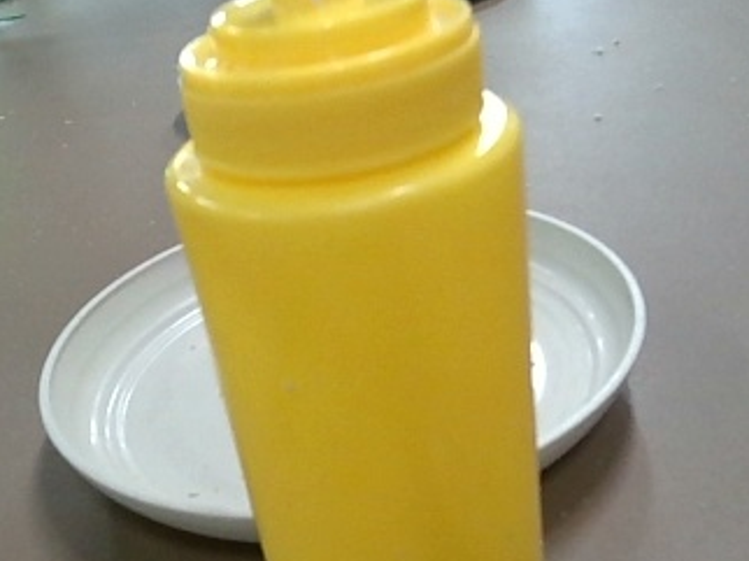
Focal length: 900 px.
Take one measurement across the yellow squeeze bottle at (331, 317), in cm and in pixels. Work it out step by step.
Real span ≈ 4.2 cm
Endpoints: (207, 324), (528, 307)
Apparent span = √((528 - 207)² + (324 - 307)²) = 321 px
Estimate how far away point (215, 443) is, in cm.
28.5
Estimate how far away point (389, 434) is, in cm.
11.5
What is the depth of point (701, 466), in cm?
25.2
